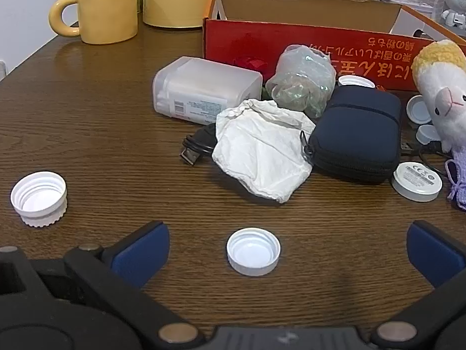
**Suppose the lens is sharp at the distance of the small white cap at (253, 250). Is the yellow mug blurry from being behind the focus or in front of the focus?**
behind the focus

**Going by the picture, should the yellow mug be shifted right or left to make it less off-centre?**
right

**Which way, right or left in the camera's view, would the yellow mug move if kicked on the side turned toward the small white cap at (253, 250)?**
left

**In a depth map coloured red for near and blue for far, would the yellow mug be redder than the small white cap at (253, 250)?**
no

